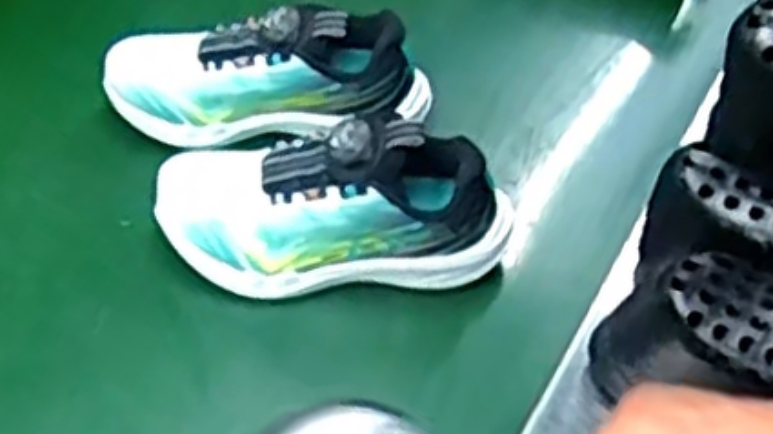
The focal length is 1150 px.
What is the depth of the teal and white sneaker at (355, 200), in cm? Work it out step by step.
Edge pixels: (156, 225), (512, 204)
Actual span across the line of sight ~ 23.1 cm
Span in the image = sqrt((512 - 156)**2 + (225 - 204)**2) = 357 px
Depth = focal length * actual span / span in the image = 1150 * 23.1 / 357 = 74.4 cm
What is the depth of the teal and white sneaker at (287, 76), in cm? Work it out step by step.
Edge pixels: (104, 95), (407, 53)
Actual span across the line of sight ~ 22.2 cm
Span in the image = sqrt((407 - 104)**2 + (95 - 53)**2) = 306 px
Depth = focal length * actual span / span in the image = 1150 * 22.2 / 306 = 83.4 cm
